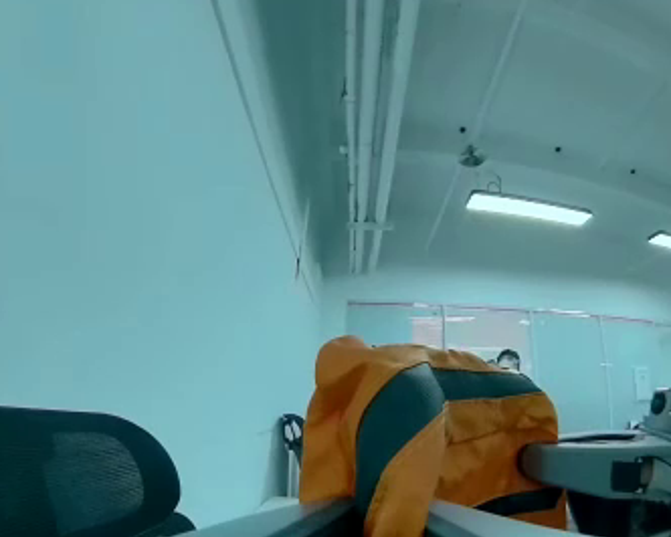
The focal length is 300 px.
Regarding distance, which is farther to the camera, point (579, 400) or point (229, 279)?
point (579, 400)

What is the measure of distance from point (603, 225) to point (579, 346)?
1.761m

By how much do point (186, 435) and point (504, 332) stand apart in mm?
3536

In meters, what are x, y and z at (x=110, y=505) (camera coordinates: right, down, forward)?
(-0.291, 0.267, 0.257)

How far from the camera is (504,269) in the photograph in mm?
3595

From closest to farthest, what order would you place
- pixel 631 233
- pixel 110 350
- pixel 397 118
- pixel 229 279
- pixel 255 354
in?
pixel 110 350 < pixel 229 279 < pixel 255 354 < pixel 397 118 < pixel 631 233

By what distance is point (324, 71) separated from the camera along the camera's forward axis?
2.428m

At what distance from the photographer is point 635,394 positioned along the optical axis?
2718 mm

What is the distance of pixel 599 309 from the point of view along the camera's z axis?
329.4 centimetres

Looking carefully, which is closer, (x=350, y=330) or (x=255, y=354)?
(x=255, y=354)

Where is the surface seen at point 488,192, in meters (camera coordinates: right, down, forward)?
(1.271, -0.695, 2.476)

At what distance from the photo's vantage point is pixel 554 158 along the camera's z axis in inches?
117.50

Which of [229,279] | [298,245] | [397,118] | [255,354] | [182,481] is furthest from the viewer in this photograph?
[298,245]

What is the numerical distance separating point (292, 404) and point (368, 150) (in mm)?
1717

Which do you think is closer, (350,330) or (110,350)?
(110,350)

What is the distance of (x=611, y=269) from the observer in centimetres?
354.5

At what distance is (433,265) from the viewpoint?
365.9cm

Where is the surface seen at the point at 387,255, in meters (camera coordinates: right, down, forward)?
(0.621, -0.171, 3.734)

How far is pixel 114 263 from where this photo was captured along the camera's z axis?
0.483 metres

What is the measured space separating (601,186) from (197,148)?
411.6 centimetres

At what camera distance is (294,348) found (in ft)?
6.453

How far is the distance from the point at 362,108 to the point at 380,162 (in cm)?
48.0

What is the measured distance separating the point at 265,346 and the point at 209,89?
40.40 inches
